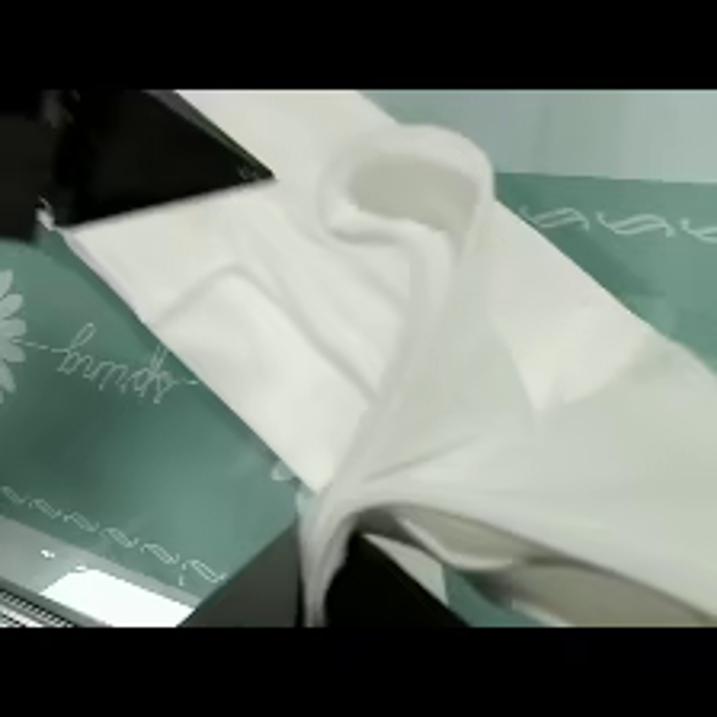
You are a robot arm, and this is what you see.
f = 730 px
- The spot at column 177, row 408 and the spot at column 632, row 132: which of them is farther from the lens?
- the spot at column 177, row 408
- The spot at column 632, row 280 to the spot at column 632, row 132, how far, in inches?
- 2.6 in
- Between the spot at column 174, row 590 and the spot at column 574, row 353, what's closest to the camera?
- the spot at column 574, row 353
